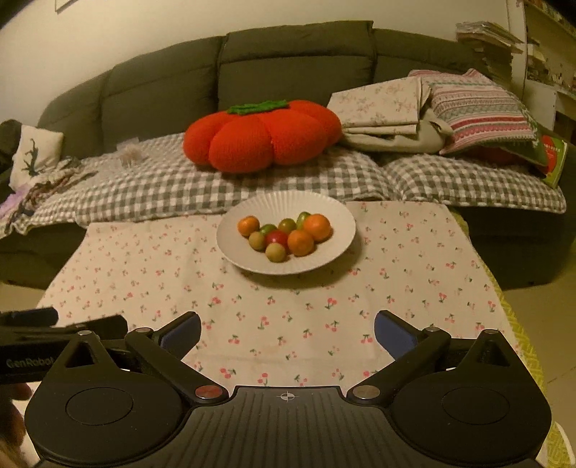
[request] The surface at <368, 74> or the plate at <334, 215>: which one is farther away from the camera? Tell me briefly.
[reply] the surface at <368, 74>
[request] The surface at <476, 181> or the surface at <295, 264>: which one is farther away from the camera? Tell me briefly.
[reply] the surface at <476, 181>
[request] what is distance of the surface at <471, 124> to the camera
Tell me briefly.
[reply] Depth: 488mm.
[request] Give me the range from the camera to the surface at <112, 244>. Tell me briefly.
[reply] It's roughly 472mm from the lens.
